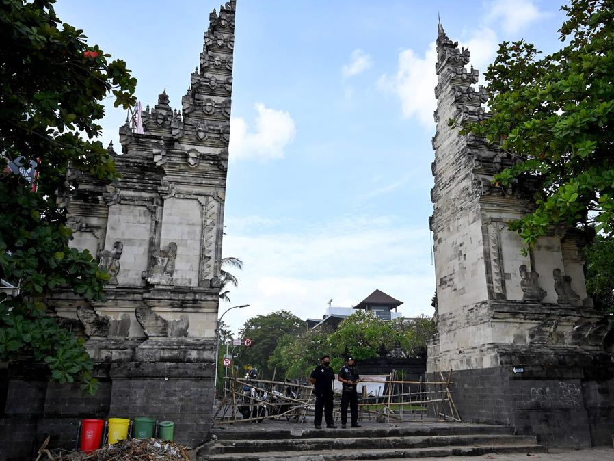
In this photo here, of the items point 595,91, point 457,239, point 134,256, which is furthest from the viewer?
point 457,239

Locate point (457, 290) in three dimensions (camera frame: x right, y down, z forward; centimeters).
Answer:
(488, 194, 1575)

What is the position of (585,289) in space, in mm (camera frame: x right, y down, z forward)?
(8740, 1861, 15390)

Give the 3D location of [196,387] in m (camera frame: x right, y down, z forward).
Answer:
(-2.65, 3.76, 11.39)

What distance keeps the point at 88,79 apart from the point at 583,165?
1150cm

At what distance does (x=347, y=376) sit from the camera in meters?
13.0

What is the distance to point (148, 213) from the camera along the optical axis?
43.4 ft

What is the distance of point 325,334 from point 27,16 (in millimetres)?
38744

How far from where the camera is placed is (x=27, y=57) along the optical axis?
7.92 m

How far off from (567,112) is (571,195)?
1821 millimetres

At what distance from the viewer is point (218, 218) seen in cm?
1326

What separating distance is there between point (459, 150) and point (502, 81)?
244 centimetres

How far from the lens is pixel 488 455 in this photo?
11.5m

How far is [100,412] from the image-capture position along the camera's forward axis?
11.2 metres

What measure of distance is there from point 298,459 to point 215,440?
6.83 feet

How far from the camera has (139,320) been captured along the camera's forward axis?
12045mm

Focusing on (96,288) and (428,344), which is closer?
(96,288)

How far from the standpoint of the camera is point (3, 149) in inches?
331

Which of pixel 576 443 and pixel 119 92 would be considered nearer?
pixel 119 92

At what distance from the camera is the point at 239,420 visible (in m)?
13.8

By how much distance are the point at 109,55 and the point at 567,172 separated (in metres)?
11.4

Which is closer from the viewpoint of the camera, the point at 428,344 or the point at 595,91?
the point at 595,91

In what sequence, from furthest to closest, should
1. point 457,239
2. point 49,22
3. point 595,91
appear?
point 457,239
point 595,91
point 49,22
